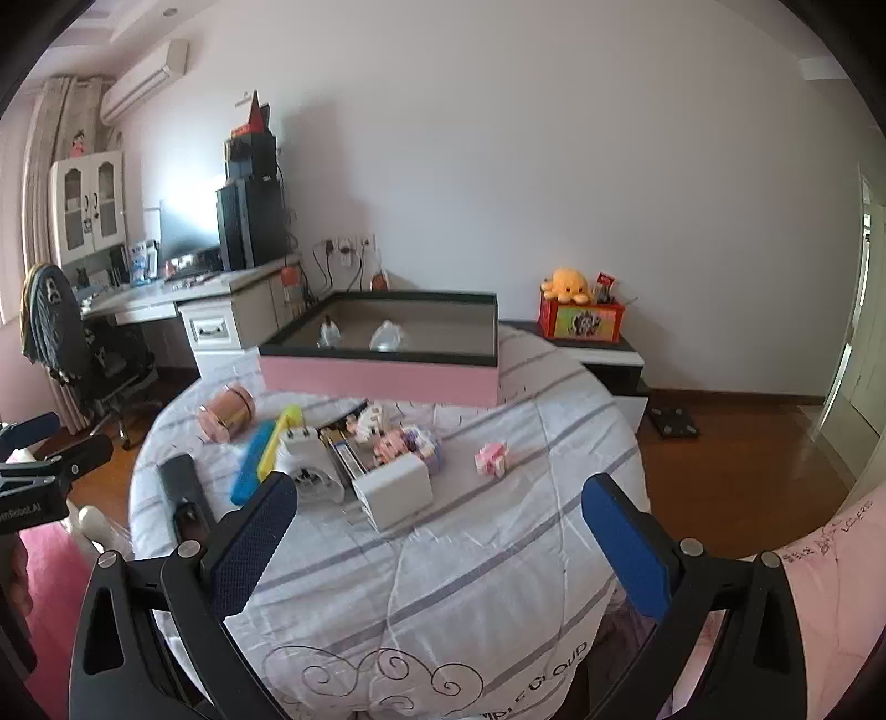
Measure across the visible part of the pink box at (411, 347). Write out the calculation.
True size: about 30.5 cm
Edge pixels: (267, 342), (497, 351)
Size in pixels = sqrt((497 - 267)^2 + (351 - 342)^2) = 230 px
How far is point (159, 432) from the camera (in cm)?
29.8
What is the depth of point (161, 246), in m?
1.291
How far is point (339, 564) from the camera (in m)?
0.191
